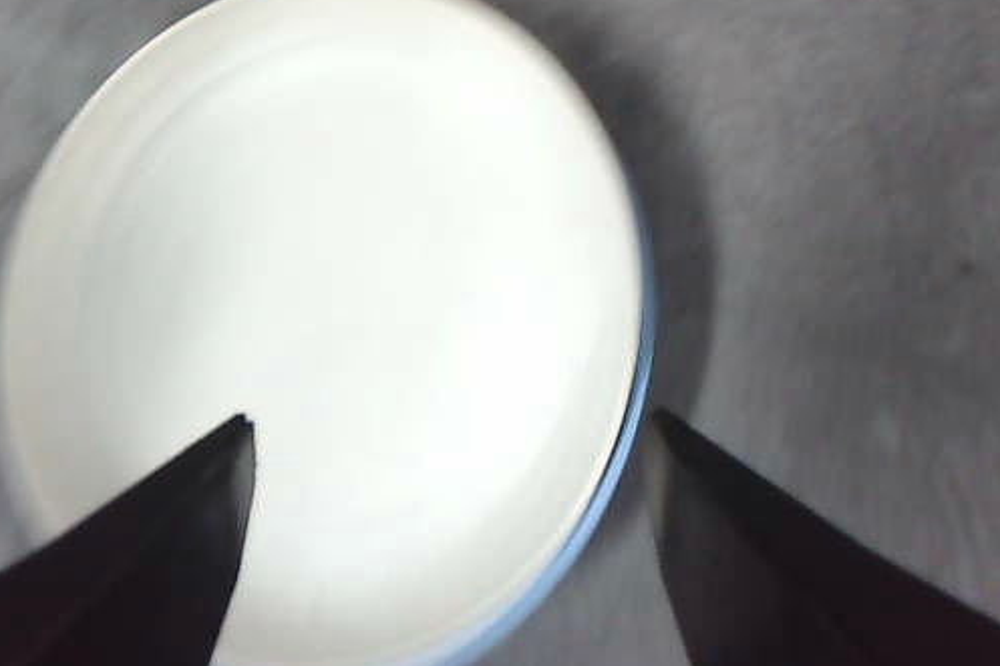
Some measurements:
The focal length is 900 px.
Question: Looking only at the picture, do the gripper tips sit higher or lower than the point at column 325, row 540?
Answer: The gripper tips are higher in the picture.

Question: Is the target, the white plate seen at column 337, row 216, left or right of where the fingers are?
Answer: I'm going with left.

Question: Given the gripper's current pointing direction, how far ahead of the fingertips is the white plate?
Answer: Approx. 16.5 centimeters.

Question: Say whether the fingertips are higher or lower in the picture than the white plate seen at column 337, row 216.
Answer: In the picture, the fingertips appear lower than the white plate seen at column 337, row 216.

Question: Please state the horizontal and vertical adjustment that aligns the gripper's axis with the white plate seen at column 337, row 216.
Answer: Go 3.5 centimeters to the left and 2.9 centimeters down.

